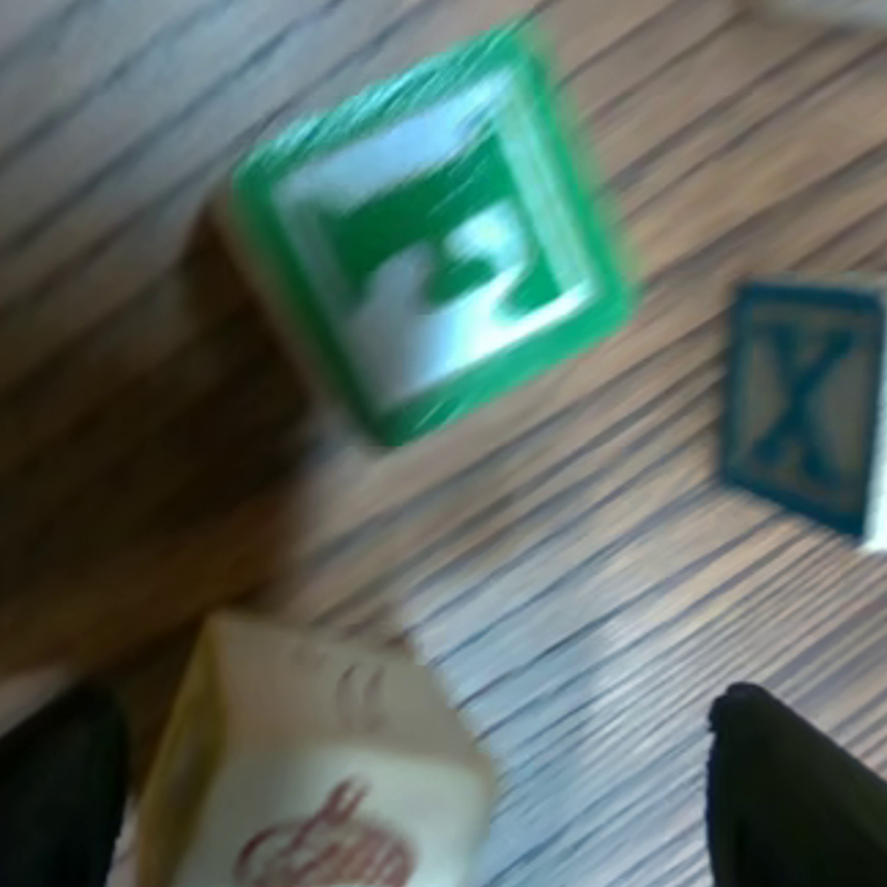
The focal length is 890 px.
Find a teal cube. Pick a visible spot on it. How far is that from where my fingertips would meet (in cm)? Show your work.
Where the fingertips would meet: pixel (395, 729), depth ≈ 9.5 cm
Teal cube: pixel (422, 239), depth ≈ 7.8 cm
Ahead = object depth − fingertip depth = 7.8 − 9.5 = -1.7 cm
Right of the fingertips ≈ 0.3 cm
Down from the fingertips ≈ -4.9 cm
Straight-line distance = √(ahead² + right² + down²) = √((-1.7)² + 0.3² + (-4.9)²) = 5.2 cm
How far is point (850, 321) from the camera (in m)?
0.100
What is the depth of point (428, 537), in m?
0.117
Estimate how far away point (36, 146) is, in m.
0.096
